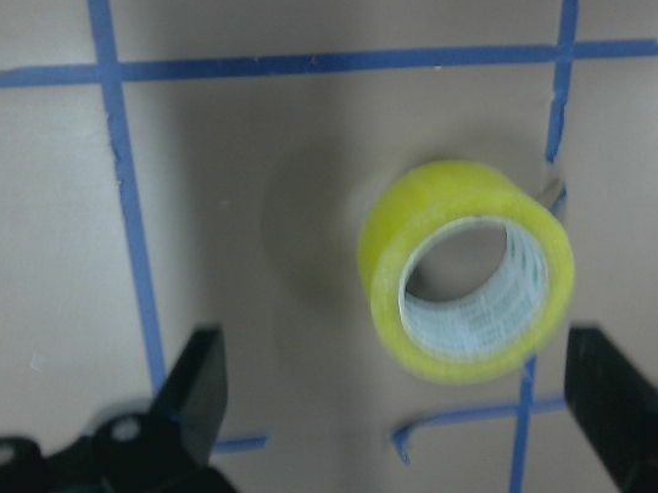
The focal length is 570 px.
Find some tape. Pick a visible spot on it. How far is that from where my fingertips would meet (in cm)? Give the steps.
Where the fingertips would meet: at (394, 337), depth ≈ 15.9 cm
Tape: at (474, 337), depth ≈ 32.6 cm
Ahead = object depth - fingertip depth = 32.6 - 15.9 = 16.7 cm
Right of the fingertips ≈ 5.8 cm
Down from the fingertips ≈ 4.1 cm
Straight-line distance = √(ahead² + right² + down²) = √(16.7² + 5.8² + 4.1²) = 18.1 cm
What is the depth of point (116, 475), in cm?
8.6
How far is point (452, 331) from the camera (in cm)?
33.3
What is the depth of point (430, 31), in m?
0.298
